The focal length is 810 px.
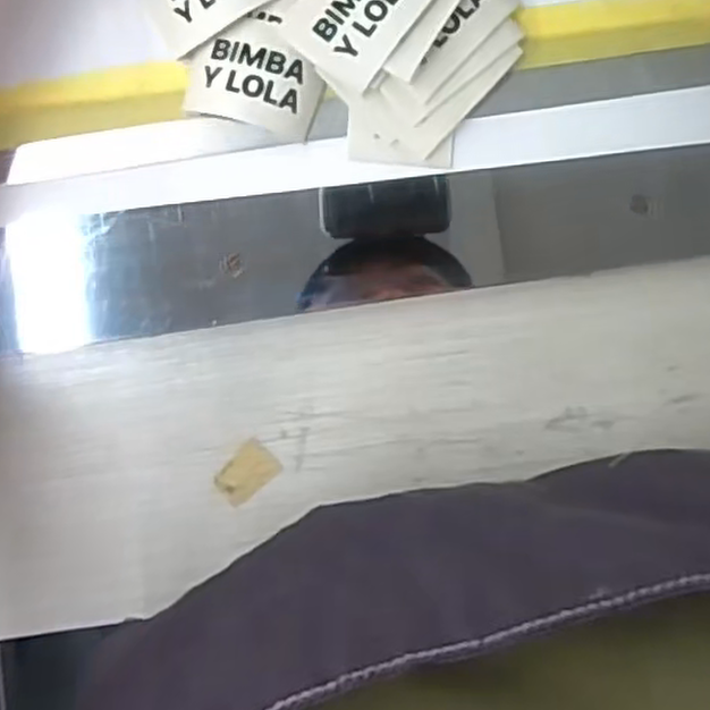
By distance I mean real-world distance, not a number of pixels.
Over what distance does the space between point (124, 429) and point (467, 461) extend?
0.465ft

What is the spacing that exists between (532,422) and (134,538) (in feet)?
0.56

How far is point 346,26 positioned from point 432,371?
0.466ft

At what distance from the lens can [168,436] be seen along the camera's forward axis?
0.35 metres

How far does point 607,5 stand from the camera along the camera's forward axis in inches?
11.68

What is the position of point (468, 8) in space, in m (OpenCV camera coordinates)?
(0.043, -0.131, 0.286)

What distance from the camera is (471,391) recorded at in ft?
1.12

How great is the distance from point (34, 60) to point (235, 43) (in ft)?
0.27

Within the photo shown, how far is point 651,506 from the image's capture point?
254mm

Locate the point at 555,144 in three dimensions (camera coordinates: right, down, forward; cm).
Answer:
(7.8, -8.3, 30.9)

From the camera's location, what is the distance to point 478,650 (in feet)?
0.69

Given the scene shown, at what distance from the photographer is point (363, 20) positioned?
0.28 meters

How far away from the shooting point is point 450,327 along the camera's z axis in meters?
0.34

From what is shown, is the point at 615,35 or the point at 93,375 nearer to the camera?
the point at 615,35

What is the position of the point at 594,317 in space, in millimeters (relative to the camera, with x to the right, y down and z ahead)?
(98, -19, 338)

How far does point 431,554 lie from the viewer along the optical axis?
242 mm

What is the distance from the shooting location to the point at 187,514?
352 millimetres

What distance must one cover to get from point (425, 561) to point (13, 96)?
0.23m

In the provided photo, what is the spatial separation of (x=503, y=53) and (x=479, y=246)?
346mm
